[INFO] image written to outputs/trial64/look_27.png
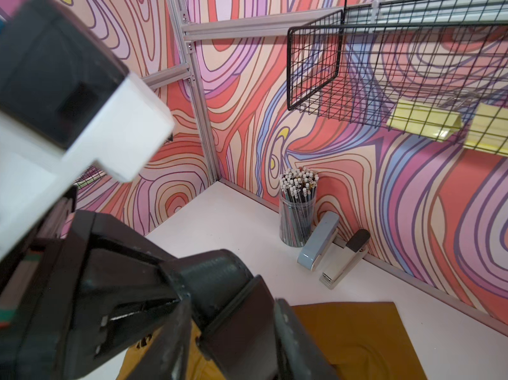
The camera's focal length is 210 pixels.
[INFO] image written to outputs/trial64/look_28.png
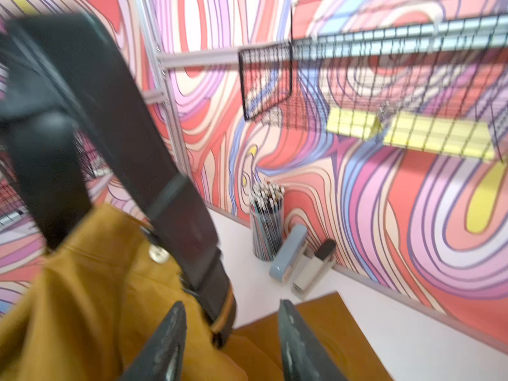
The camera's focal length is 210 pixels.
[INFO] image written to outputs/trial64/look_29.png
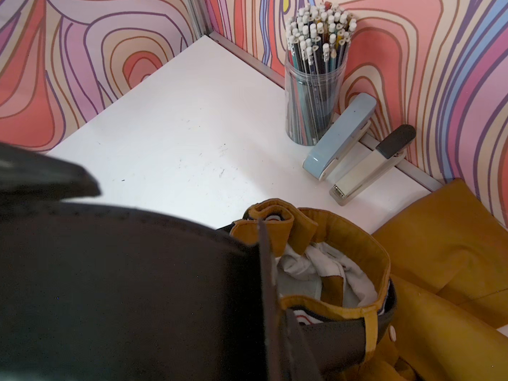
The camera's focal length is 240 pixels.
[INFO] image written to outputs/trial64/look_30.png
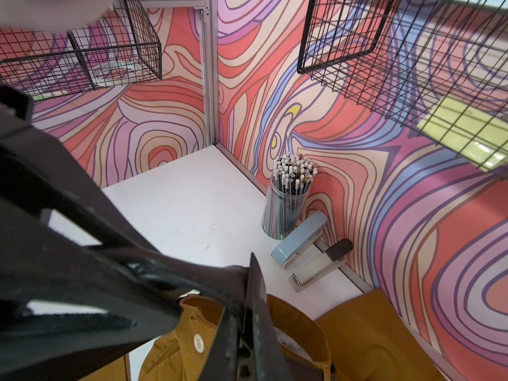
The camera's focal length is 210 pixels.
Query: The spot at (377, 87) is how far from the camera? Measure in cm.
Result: 34.2 centimeters.
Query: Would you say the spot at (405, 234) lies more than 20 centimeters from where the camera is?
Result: Yes.
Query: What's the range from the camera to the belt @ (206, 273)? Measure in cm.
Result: 9.2 centimeters.
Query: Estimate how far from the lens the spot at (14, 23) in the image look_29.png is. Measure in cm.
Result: 42.2 centimeters.
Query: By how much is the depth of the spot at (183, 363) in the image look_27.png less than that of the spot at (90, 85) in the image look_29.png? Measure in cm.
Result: 48.9 centimeters.
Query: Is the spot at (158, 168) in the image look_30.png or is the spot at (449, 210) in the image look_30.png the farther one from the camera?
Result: The spot at (158, 168) in the image look_30.png.
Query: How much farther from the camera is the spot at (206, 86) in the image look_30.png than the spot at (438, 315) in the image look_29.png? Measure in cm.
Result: 38.2 centimeters.
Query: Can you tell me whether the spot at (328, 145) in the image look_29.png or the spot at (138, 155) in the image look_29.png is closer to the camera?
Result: The spot at (328, 145) in the image look_29.png.
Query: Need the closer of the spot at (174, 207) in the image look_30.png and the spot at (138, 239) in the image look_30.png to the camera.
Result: The spot at (138, 239) in the image look_30.png.
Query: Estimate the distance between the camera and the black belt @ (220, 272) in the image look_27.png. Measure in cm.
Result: 11.6 centimeters.
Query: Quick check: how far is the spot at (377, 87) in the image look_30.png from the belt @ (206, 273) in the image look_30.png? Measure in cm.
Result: 38.0 centimeters.
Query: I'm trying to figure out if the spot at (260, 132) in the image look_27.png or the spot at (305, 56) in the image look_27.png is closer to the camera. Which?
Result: The spot at (305, 56) in the image look_27.png.
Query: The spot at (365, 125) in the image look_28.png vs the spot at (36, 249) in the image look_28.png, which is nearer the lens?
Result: The spot at (365, 125) in the image look_28.png.
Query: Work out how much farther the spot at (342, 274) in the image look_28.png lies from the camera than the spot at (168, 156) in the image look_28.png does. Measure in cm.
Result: 43.0 centimeters.
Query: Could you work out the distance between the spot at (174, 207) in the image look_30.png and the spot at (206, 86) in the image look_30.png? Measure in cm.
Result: 35.1 centimeters.
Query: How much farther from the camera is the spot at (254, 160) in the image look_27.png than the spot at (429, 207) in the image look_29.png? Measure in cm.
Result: 32.6 centimeters.
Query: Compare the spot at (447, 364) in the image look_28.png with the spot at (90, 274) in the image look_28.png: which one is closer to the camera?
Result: The spot at (90, 274) in the image look_28.png.
